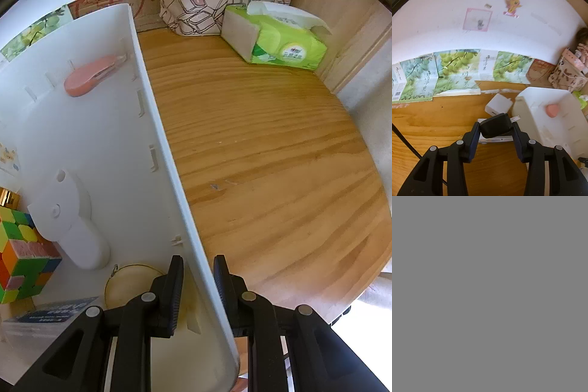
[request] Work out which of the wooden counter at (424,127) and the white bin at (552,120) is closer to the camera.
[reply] The wooden counter
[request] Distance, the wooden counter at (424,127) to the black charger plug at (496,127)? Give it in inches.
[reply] 7.9 inches
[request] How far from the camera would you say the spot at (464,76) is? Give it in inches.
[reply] 13.1 inches
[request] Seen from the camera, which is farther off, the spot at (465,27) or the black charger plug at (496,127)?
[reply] The spot at (465,27)
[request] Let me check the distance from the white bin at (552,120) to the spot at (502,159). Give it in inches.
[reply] 8.6 inches
